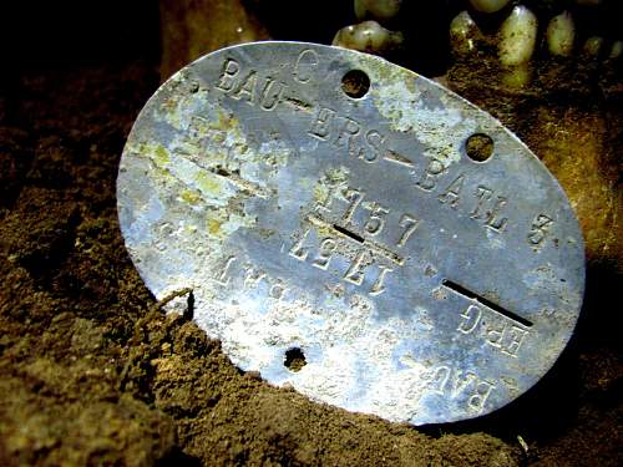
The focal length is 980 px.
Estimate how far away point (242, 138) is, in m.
0.139
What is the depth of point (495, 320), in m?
0.138
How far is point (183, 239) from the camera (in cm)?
14.3
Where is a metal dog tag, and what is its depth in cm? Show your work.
Position in the image: (353, 229)
Opposite edges: (136, 125), (570, 334)
Span in pixels = sqrt((570 - 136)^2 + (334 - 125)^2) = 482 px
Real span ≈ 6.8 cm
Distance from the camera = focal length * real span / span in pixels = 980 * 6.8 / 482 = 13.8 cm
